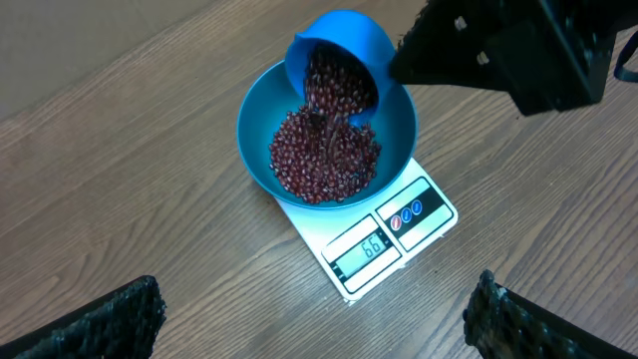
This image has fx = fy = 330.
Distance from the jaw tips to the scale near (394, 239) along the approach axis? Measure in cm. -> about 20.9 centimetres
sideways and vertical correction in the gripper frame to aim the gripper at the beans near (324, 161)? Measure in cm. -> right: 0.4 centimetres / down: 5.7 centimetres
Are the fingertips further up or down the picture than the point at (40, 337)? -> up
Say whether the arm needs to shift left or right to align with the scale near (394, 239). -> right
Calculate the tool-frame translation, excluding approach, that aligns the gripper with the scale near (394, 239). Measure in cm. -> right: 7.8 centimetres / down: 13.4 centimetres
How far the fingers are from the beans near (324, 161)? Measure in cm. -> about 24.6 centimetres
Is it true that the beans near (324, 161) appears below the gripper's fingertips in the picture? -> no
